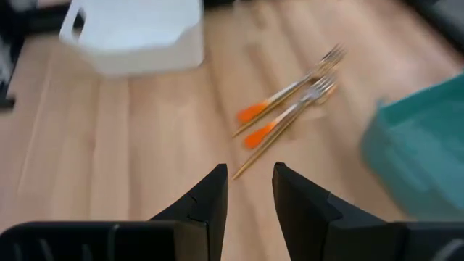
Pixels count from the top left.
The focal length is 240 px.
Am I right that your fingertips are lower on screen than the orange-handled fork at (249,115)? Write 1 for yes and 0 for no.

1.

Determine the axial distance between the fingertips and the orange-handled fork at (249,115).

About 22.1 cm, forward only.

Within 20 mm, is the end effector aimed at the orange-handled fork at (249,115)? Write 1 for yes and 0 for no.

0

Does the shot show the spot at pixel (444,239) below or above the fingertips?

In the shot, the spot at pixel (444,239) is below the fingertips.

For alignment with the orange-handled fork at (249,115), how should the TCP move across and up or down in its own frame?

Shift 1.5 cm right and 3.9 cm down.

